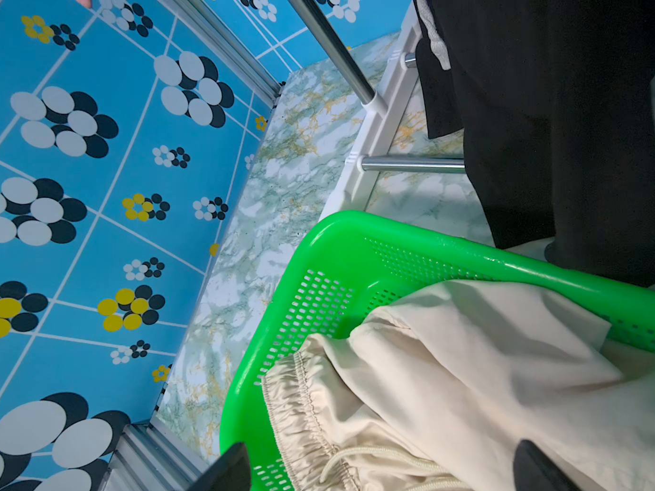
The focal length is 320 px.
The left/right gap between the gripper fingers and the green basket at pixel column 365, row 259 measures 1 centimetre to the left.
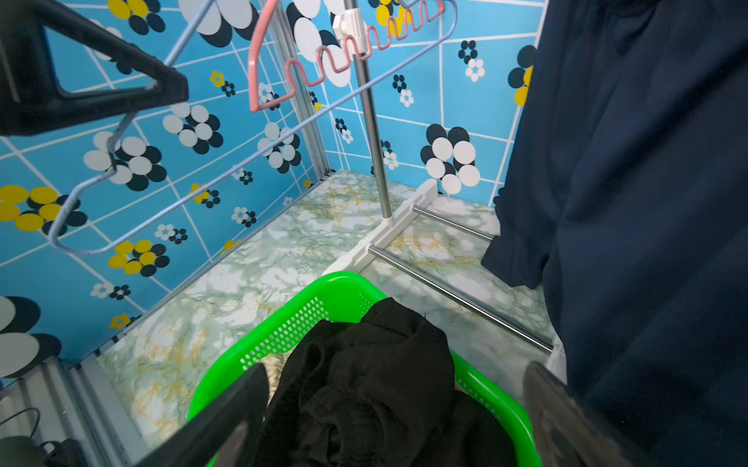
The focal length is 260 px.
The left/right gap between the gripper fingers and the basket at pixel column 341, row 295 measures 8 centimetres to the left.
